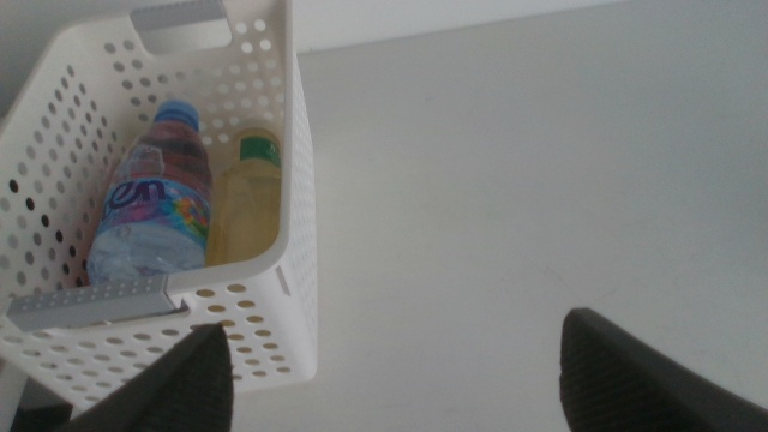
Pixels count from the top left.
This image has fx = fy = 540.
What is the depth value of the pale-yellow bottle near 245,205? Give it in inches. Return JSON.
Answer: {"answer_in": 15.8}
How far to the left or right of where the gripper is pointing is the pale-yellow bottle near 245,205? Give it in inches. Return JSON. Use signs: + is right.
Answer: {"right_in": -4.2}
